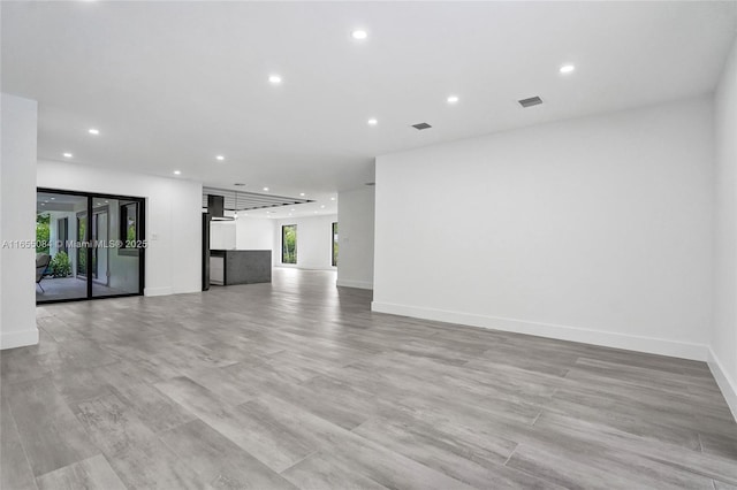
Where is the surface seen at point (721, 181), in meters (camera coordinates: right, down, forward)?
(3.12, -0.56, 3.16)

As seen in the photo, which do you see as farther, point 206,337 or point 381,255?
point 381,255

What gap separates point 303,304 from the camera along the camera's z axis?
6945 mm

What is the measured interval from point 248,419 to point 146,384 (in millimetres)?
1128

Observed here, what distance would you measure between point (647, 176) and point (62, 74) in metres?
6.00

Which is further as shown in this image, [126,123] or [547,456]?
[126,123]

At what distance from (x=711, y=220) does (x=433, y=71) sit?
316 centimetres

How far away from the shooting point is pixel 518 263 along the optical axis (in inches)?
186

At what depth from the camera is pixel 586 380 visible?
304 centimetres

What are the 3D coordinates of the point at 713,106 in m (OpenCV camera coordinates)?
(3.43, -1.38, 3.56)

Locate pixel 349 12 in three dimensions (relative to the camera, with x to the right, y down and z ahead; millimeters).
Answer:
(-129, -1579, 2420)

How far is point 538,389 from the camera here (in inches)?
111

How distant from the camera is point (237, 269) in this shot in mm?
10617

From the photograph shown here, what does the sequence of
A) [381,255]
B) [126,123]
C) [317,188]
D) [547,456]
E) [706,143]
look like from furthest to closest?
[317,188] > [381,255] > [126,123] > [706,143] > [547,456]

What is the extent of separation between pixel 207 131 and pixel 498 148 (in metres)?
4.04

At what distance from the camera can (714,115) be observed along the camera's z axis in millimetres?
3516

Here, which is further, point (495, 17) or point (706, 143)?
point (706, 143)

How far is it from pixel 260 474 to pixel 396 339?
2.72 metres

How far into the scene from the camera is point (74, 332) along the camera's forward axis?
14.8 feet

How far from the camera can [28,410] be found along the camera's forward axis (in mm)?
2381

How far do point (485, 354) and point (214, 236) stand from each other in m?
13.2

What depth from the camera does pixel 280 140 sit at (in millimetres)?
5418

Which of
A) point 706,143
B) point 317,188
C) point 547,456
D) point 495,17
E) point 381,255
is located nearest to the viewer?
point 547,456
